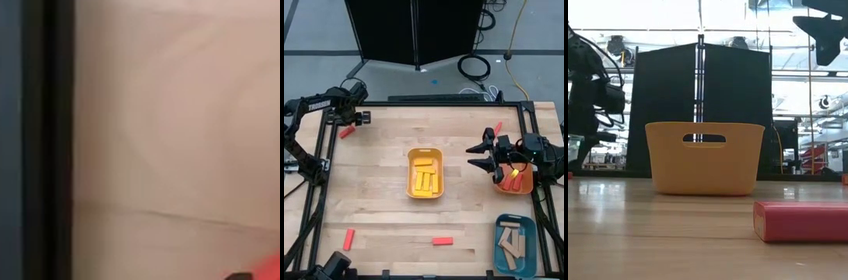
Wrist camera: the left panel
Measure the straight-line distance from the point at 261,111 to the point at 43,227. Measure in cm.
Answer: It comes to 5.7 cm.
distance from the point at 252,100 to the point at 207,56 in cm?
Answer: About 1.4 cm, straight-line.
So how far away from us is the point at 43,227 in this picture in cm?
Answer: About 14.2 cm from the camera.
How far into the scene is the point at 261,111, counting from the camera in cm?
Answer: It's 12.9 cm away.
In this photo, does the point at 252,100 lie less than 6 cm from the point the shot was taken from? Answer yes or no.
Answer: no
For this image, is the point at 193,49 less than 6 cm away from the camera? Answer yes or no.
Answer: no
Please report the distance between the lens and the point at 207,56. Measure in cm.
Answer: 13.3 cm or so.
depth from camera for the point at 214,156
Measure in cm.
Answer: I'd say 13.4 cm.
